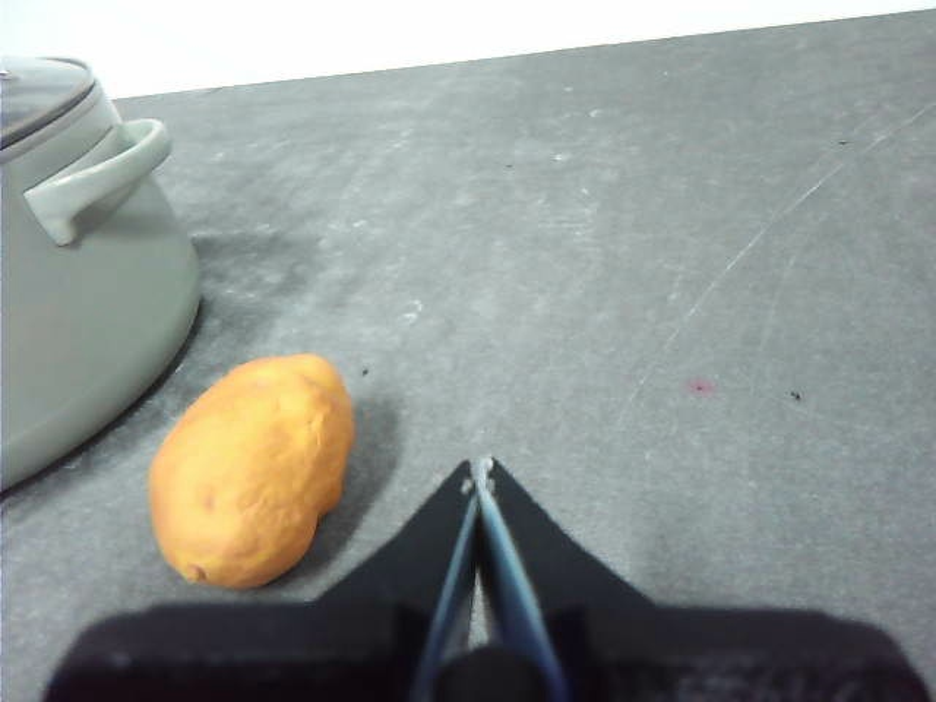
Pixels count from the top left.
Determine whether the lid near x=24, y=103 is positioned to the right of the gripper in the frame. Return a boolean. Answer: false
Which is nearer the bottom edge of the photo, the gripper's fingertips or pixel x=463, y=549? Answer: pixel x=463, y=549
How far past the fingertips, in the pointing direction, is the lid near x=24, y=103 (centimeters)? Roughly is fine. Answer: ~17 cm
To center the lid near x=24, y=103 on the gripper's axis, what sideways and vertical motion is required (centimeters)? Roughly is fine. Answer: left 19 cm, up 7 cm
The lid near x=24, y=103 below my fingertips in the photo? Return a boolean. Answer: false
